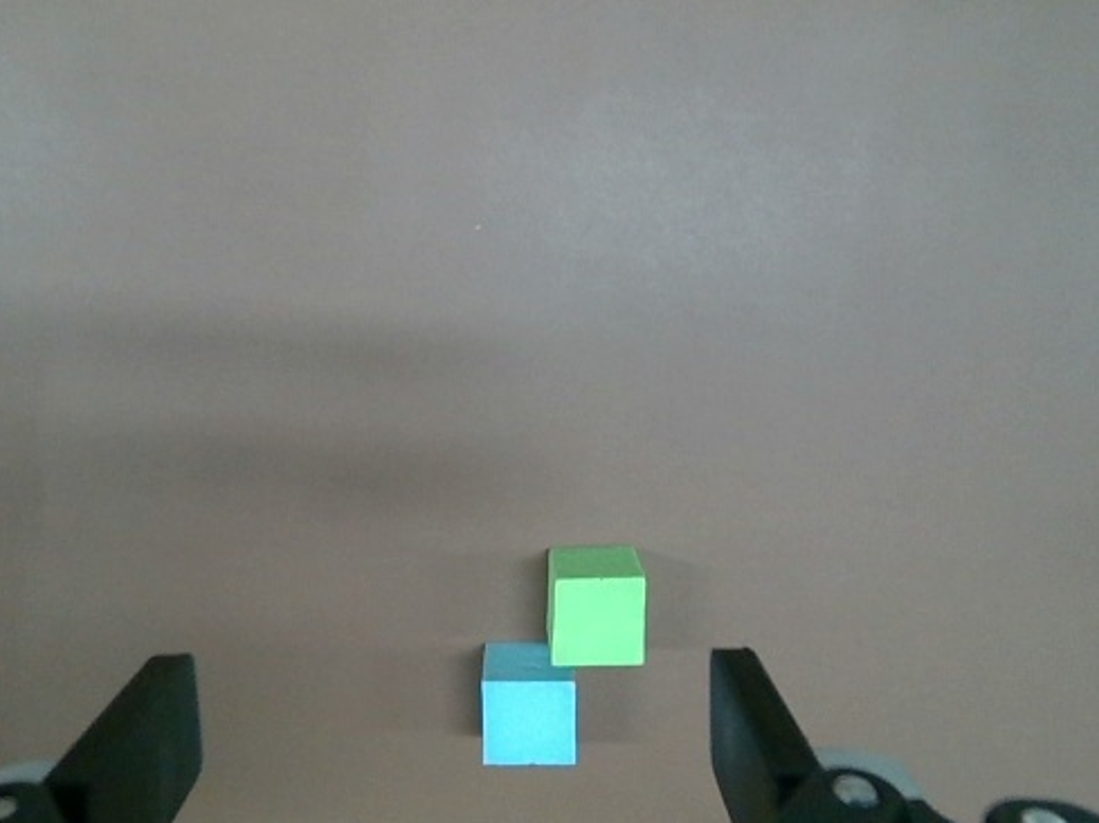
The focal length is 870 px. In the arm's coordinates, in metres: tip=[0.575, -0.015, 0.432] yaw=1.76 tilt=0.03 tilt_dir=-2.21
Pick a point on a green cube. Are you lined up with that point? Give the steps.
Green cube: pixel (594, 583)
Spot straight below the gripper: (502, 371)
Gap right in the picture ≈ 0.057 m
Gap up in the picture ≈ -0.131 m
Picture right, in the arm's axes = (cos(yaw), sin(yaw)) = (cos(1.76), sin(1.76)) = (-0.188, 0.982)
Picture up, in the arm's axes = (-sin(yaw), cos(yaw)) = (-0.982, -0.188)
Move = gap right * picture right + gap up * picture up = 0.057 * (-0.188, 0.982) + (-0.131) * (-0.982, -0.188) = (0.118, 0.081) m
Target = tip + move = (0.575, -0.015) + (0.118, 0.081) = (0.693, 0.066) m
Distance to move = sqrt(0.118^2 + 0.081^2) = 0.143 m
Lined up (within 0.02 m)? 0.143 >= 0.02, so no
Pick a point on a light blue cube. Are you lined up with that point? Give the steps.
Light blue cube: pixel (531, 695)
Spot straight below the gripper: (502, 371)
Gap right in the picture ≈ 0.016 m
Gap up in the picture ≈ -0.207 m
Picture right, in the arm's axes = (cos(yaw), sin(yaw)) = (cos(1.76), sin(1.76)) = (-0.188, 0.982)
Picture up, in the arm's axes = (-sin(yaw), cos(yaw)) = (-0.982, -0.188)
Move = gap right * picture right + gap up * picture up = 0.016 * (-0.188, 0.982) + (-0.207) * (-0.982, -0.188) = (0.200, 0.055) m
Target = tip + move = (0.575, -0.015) + (0.200, 0.055) = (0.775, 0.040) m
Distance to move = sqrt(0.200^2 + 0.055^2) = 0.207 m
Lined up (within 0.02 m)? 0.207 >= 0.02, so no
